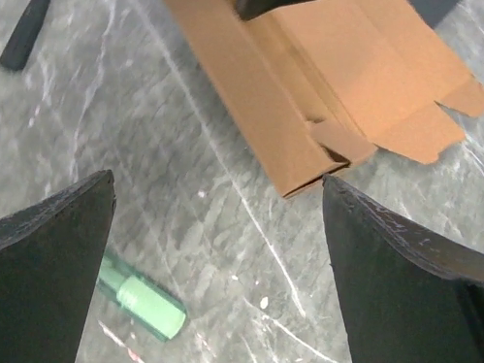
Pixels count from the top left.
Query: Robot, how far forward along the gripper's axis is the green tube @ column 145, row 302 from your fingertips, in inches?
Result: about 0.3 inches
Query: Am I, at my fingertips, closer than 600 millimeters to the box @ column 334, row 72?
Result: yes
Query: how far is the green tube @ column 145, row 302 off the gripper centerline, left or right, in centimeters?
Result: 5.4 centimeters to the left
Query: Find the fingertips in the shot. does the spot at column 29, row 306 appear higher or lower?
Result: lower
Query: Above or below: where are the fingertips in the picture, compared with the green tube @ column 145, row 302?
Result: above
